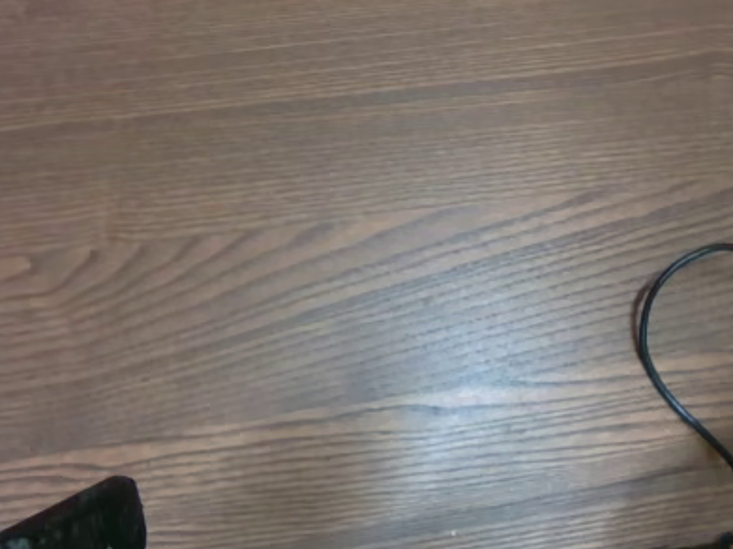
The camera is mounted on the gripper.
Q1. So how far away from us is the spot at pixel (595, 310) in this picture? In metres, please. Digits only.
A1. 0.387

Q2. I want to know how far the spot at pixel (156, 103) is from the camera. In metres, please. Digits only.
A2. 0.440

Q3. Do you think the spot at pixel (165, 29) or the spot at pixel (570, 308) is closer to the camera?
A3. spot at pixel (570, 308)

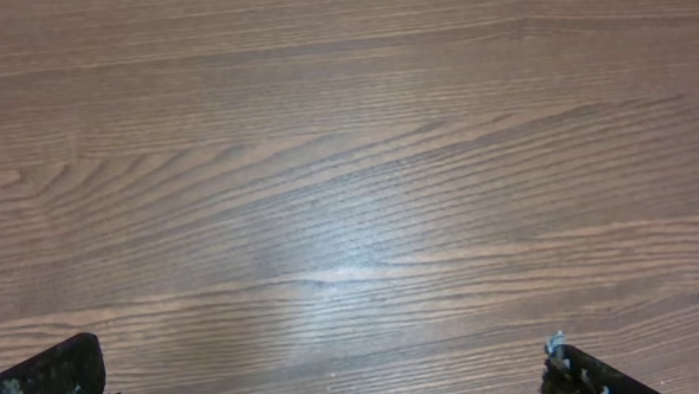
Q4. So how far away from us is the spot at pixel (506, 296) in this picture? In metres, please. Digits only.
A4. 0.397

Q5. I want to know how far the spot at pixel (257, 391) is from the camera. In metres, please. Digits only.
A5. 0.350

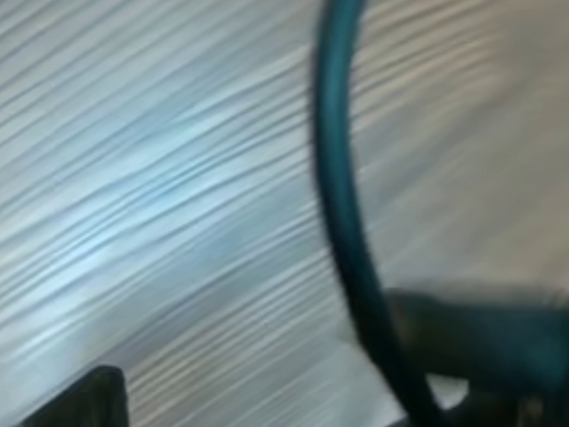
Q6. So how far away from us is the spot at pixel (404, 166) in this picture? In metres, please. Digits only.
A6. 0.352

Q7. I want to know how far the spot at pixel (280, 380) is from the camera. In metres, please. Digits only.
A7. 0.332

